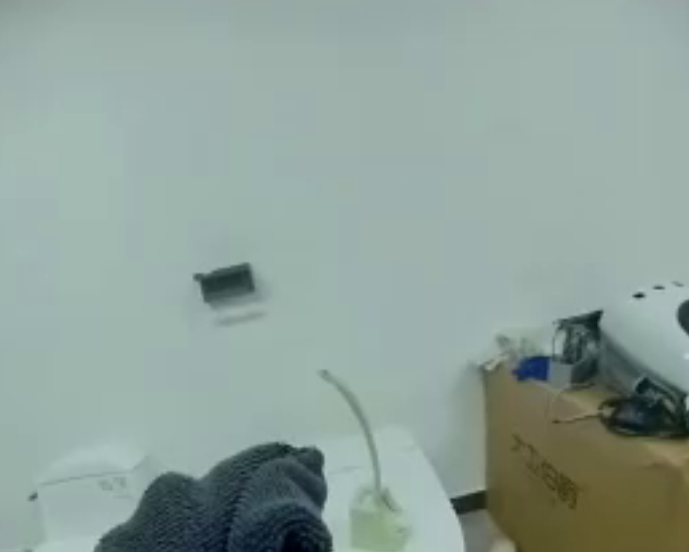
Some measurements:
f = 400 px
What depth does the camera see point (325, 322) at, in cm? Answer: Roughly 137.1 centimetres from the viewpoint.
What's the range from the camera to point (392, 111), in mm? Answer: The depth is 1361 millimetres.
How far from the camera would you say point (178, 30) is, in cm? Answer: Approximately 122.9 centimetres.
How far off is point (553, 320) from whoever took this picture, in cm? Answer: It's about 151.2 centimetres away.
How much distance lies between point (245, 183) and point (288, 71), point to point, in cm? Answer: Close to 39.9 centimetres.
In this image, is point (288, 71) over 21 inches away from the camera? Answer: Yes.
